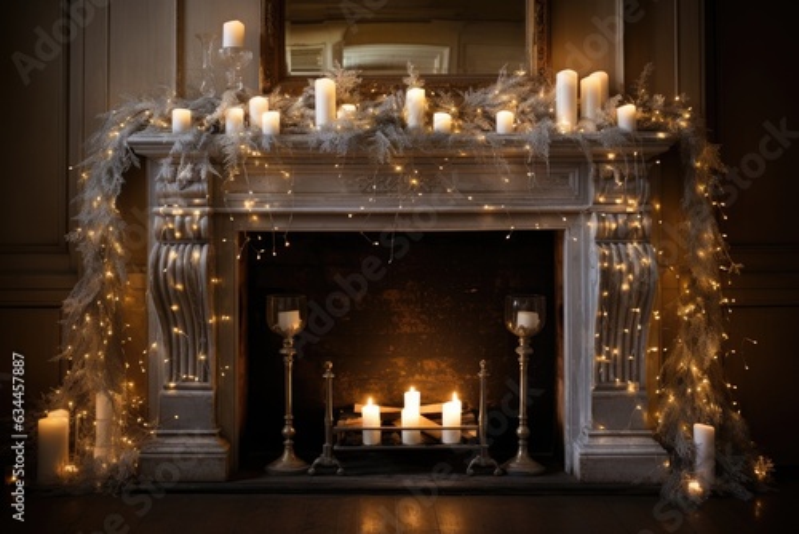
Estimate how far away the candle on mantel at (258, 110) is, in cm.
343.0
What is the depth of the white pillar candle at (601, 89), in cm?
352.3
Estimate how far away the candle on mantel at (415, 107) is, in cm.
340.6
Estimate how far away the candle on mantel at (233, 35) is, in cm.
344.7
